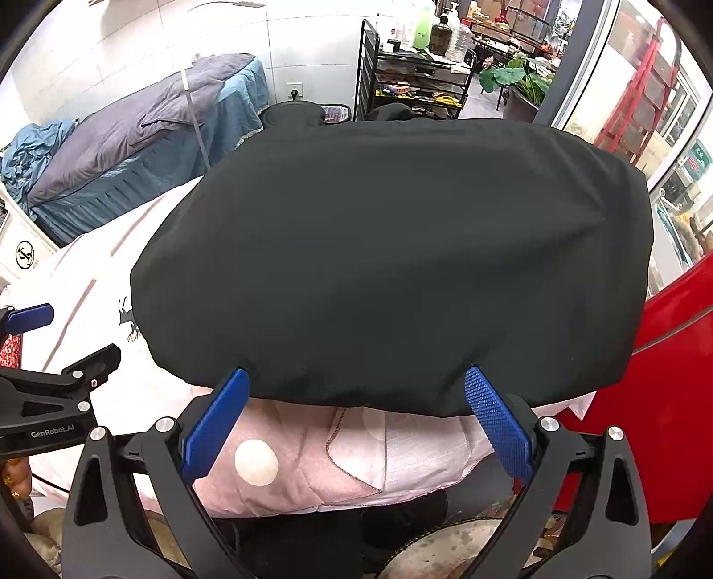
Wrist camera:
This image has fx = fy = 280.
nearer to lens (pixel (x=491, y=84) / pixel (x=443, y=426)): Pixel (x=443, y=426)
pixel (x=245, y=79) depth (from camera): 792 millimeters
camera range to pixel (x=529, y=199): 183 millimeters
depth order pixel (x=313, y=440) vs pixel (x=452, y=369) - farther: Pixel (x=313, y=440)
